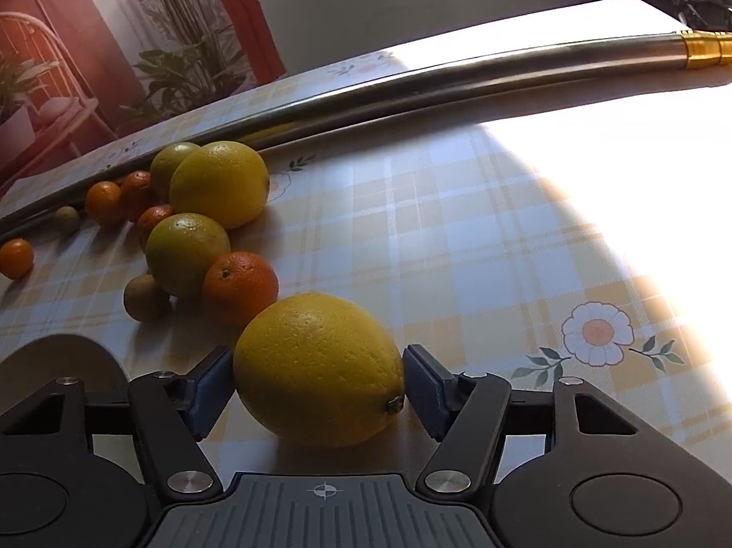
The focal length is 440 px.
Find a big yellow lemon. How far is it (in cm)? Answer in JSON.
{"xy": [320, 363], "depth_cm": 11.7}
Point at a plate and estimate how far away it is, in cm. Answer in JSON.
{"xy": [47, 358], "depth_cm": 22.8}
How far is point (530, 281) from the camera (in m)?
0.179
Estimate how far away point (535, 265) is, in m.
0.183
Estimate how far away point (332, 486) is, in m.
0.058
